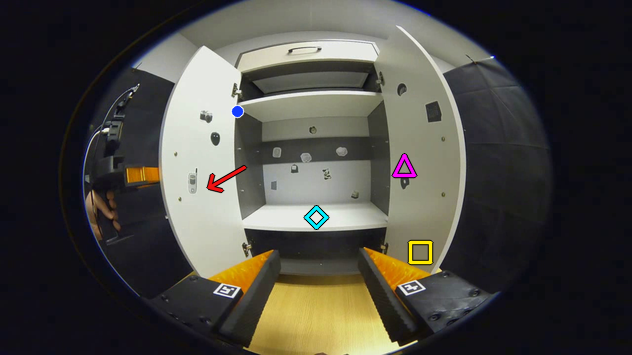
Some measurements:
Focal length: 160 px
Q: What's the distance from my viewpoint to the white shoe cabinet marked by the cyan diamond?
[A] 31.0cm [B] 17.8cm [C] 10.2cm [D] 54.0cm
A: D
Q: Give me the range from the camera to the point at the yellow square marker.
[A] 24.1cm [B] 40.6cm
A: A
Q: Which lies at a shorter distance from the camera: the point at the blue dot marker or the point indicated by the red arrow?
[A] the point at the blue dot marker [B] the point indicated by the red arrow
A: B
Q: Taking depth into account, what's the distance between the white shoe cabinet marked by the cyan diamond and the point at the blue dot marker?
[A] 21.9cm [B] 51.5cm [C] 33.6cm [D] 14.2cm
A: B
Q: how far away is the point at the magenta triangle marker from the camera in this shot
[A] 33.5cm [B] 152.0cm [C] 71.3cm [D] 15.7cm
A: A
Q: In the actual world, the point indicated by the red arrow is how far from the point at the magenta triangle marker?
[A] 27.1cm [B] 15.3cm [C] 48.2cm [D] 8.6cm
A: C
